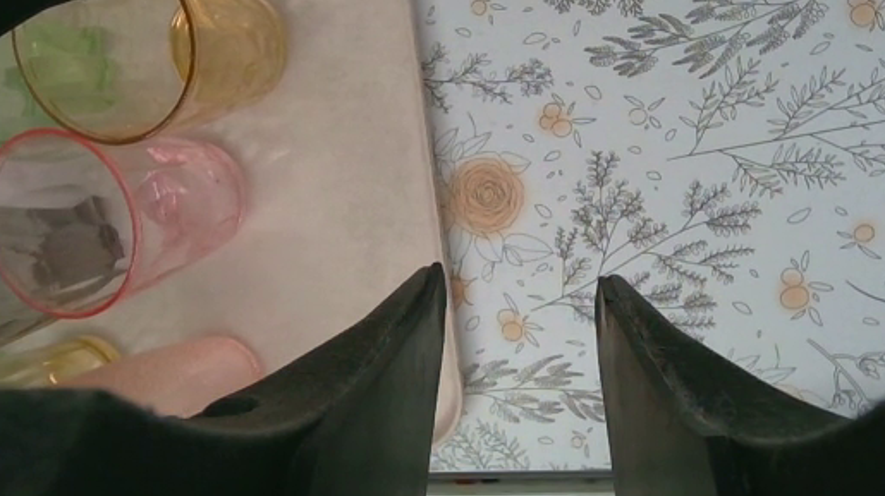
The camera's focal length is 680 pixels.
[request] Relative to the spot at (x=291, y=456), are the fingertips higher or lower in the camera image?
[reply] higher
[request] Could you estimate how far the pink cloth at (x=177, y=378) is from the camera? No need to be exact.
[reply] ~33 centimeters
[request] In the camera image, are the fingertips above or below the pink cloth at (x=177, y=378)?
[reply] above
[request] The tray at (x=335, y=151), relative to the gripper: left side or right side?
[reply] left
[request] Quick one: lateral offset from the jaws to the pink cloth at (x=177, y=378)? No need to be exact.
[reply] left: 17 centimeters
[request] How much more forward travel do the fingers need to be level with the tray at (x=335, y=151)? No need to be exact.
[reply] ~17 centimeters
